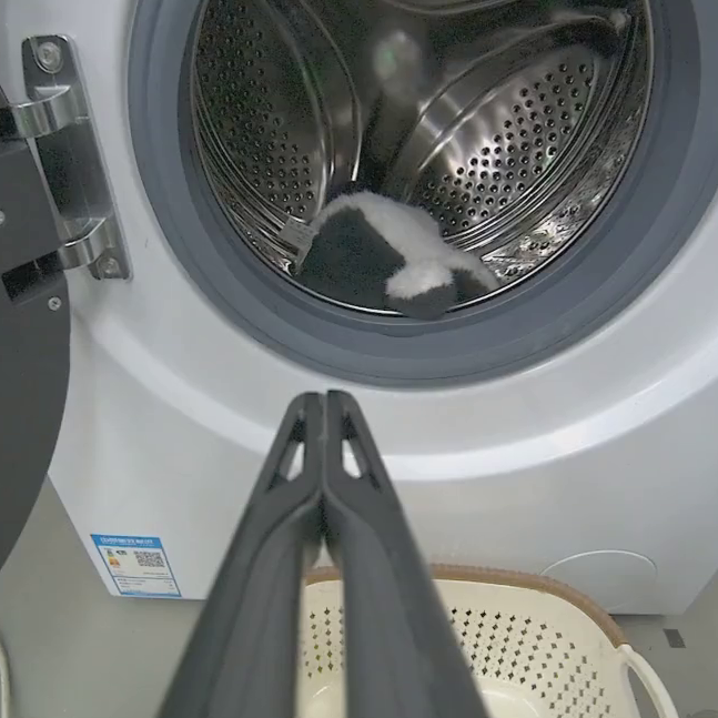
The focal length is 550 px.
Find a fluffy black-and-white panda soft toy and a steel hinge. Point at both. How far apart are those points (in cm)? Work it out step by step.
Fluffy black-and-white panda soft toy: at (382, 264), depth ≈ 50.6 cm
Steel hinge: at (52, 125), depth ≈ 30.1 cm
Offset across the image ≈ 20.1 cm
Depth offset = 50.6 - 30.1 = 20.5 cm
Distance = √(offset across the image² + depth offset²) = √(20.1² + 20.5²) = 28.7 cm
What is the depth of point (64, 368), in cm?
34.9
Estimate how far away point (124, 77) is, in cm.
30.8
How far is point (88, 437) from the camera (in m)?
0.460
